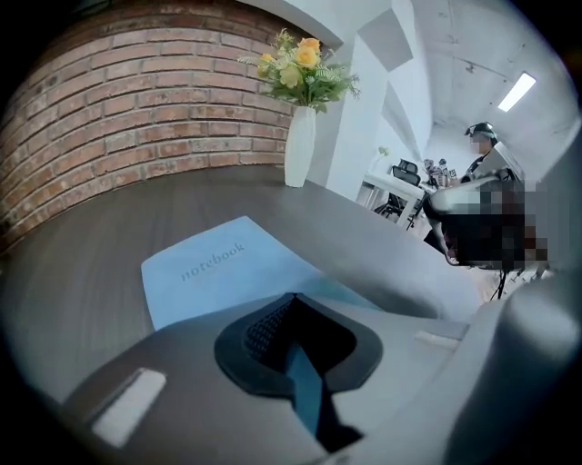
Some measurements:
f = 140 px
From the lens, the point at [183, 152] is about 13.9 in away.
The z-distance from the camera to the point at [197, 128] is 13.5 in.
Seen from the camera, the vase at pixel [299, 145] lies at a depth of 12.4 in.
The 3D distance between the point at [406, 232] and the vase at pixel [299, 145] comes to 13.3 in.
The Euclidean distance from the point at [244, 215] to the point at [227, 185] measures 6.2 in.
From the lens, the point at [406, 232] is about 10.7 in away.
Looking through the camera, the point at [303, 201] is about 12.1 in away.
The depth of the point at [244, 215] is 8.7 in.
